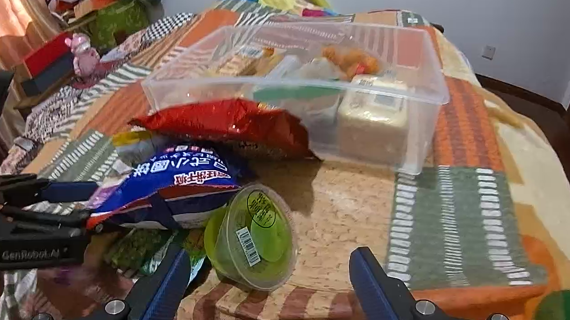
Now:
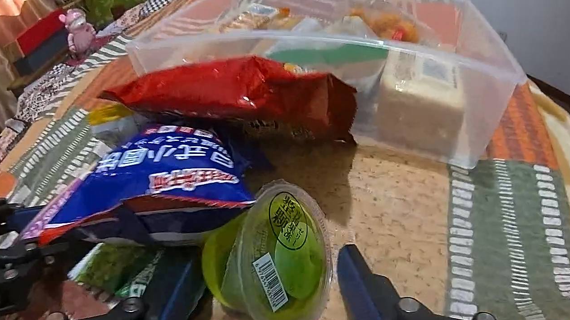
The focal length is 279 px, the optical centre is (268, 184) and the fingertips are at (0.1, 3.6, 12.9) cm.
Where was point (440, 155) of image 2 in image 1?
[390, 165]
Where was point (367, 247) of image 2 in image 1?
[323, 233]
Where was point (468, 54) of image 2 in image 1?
[414, 84]
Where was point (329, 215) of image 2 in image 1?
[295, 210]
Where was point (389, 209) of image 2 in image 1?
[343, 207]
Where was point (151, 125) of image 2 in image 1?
[169, 145]
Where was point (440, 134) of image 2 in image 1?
[386, 150]
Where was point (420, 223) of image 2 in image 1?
[367, 216]
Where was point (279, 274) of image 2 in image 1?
[254, 242]
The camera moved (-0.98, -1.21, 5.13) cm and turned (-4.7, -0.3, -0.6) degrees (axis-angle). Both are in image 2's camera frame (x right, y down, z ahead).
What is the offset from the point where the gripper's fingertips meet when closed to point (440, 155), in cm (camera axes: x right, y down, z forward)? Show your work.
Match in image 1: (390, 165)
Lens distortion: too large to triangulate
Depth by eye ≈ 14.3 cm
Right of the camera ≈ 10.3 cm
Down from the camera ≈ -1.7 cm
Offset = (right, down, depth) − fingertips = (10.3, -1.7, 14.3) − (0.1, 3.6, 12.9) = (10.2, -5.3, 1.4) cm
Would the fingertips close on that exact spot? no
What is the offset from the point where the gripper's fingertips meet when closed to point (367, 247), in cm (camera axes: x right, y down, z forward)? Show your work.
Match in image 1: (323, 233)
Lens distortion: too large to triangulate
Depth by eye ≈ 11.8 cm
Right of the camera ≈ 4.5 cm
Down from the camera ≈ 2.9 cm
Offset = (right, down, depth) − fingertips = (4.5, 2.9, 11.8) − (0.1, 3.6, 12.9) = (4.4, -0.7, -1.1) cm
Would the fingertips close on that exact spot? maybe
